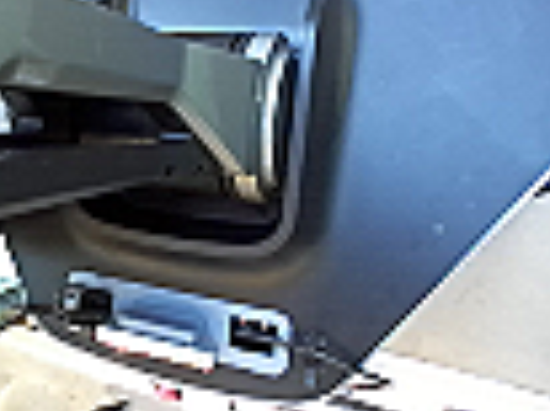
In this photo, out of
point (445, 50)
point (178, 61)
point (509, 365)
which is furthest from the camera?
point (509, 365)

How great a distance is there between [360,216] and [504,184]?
0.330 feet

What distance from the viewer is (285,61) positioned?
330mm

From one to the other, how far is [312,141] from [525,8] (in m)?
0.169

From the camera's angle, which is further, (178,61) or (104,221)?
(104,221)

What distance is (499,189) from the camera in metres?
0.362

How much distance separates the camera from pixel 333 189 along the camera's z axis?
382 millimetres

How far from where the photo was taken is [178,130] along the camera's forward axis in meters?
0.274

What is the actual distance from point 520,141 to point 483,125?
0.087 ft

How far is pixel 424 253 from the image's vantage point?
376mm

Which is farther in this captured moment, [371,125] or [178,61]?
[371,125]

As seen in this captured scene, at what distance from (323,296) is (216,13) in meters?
0.259

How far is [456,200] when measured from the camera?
1.208 feet

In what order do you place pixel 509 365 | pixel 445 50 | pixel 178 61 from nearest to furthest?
1. pixel 178 61
2. pixel 445 50
3. pixel 509 365

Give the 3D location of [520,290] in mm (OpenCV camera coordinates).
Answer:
(299, 105, 633)

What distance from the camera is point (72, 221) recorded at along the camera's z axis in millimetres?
458

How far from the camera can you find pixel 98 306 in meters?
0.461

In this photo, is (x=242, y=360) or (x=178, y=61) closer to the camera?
(x=178, y=61)

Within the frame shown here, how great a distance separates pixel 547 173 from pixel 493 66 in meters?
0.083

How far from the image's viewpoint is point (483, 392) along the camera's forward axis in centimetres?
66.5

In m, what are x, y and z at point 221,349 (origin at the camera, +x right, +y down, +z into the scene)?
(-0.048, 0.128, 0.427)

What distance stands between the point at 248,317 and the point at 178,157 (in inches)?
7.67

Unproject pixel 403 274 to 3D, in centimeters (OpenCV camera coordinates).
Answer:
(9.6, 5.3, 38.1)
